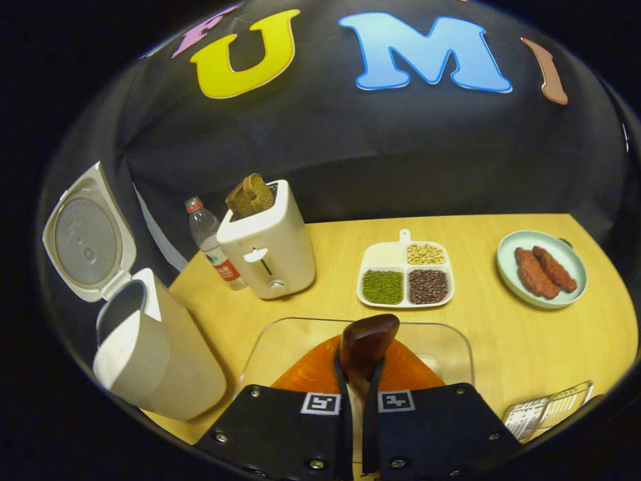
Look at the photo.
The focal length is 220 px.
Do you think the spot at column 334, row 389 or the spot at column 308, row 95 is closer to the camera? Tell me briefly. The spot at column 334, row 389 is in front.
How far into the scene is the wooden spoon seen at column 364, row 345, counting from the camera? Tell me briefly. 3.5 in from the camera.
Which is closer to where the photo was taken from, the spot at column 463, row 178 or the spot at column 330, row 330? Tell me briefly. The spot at column 330, row 330, I think.
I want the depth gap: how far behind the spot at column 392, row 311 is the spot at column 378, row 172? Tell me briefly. It's 5.5 in farther away.
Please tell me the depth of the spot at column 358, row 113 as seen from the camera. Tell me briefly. The camera is 14.0 in from the spot at column 358, row 113.
